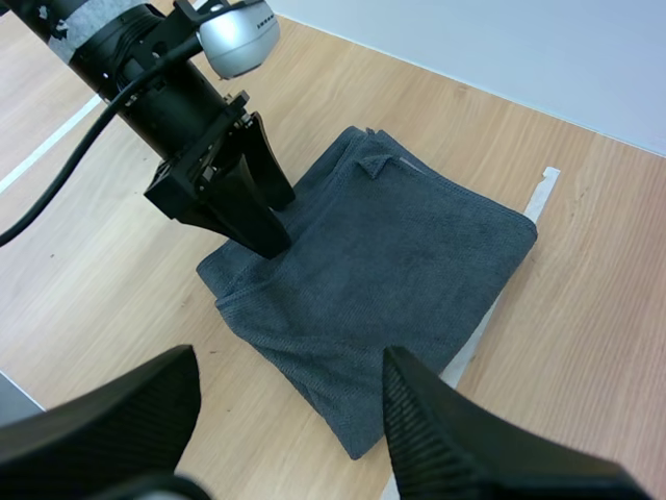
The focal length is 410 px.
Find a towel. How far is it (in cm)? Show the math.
Location: (401, 257)
Opposite edges: (276, 365), (463, 188)
Span in the image = sqrt((463 - 276)^2 + (365 - 188)^2) = 257 px
Real span: about 20.3 cm
Distance = focal length * real span / span in the image = 410 * 20.3 / 257 = 32.4 cm
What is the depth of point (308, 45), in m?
0.444
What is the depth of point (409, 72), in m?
0.416
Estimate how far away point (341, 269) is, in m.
0.316
